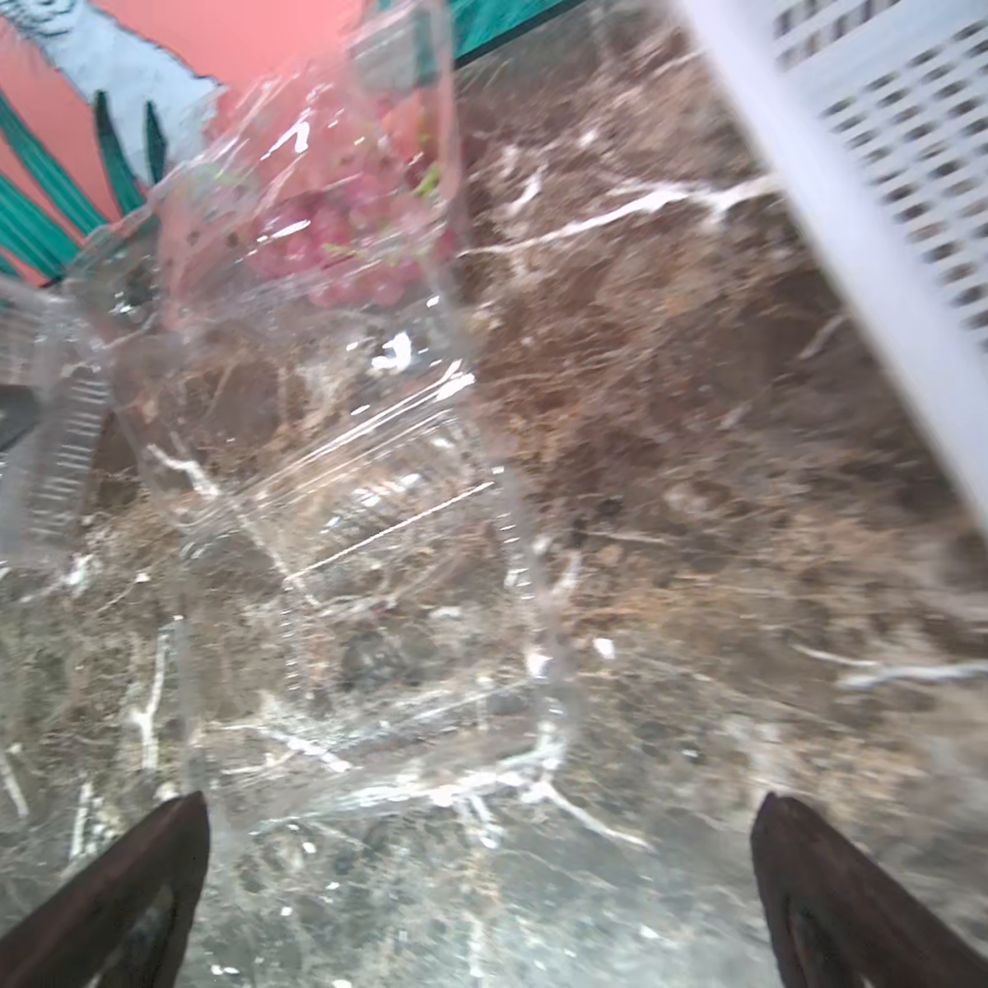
Question: Is the empty container at x=341, y=531 positioned to the left or right of the gripper in this frame?
Answer: left

Question: how far forward must the claw go to be level with the empty container at x=341, y=531
(Unit: metres) Number only.
Answer: 0.198

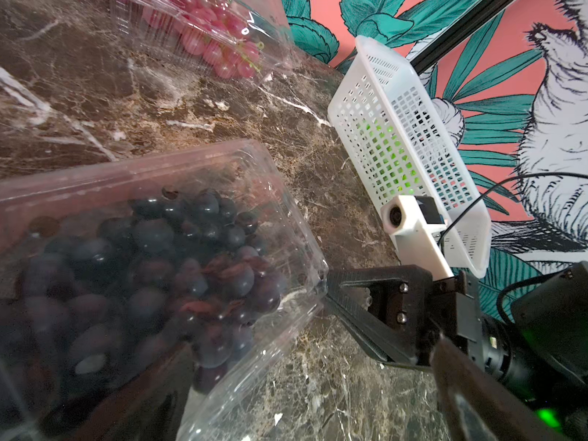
Question: Is the basket at x=403, y=133 positioned to the left or right of the gripper in this frame?
Answer: right

Question: how far forward must the claw go to be level with the basket at x=403, y=133
(Unit: metres) Number only.
Answer: 0.256

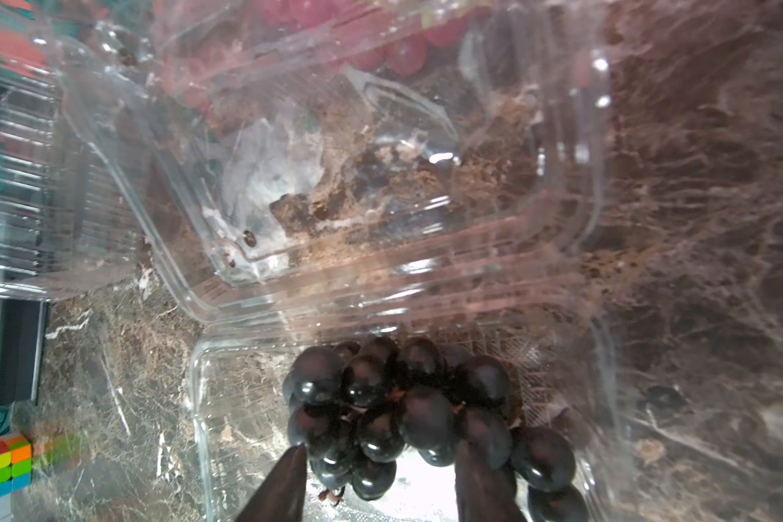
Question: Is the container at x=207, y=431 positioned to the left or right of the gripper in this frame?
Answer: left

Question: how far forward must the claw go to be level with the container at x=207, y=431
(Unit: metres) Number only.
Answer: 0.104

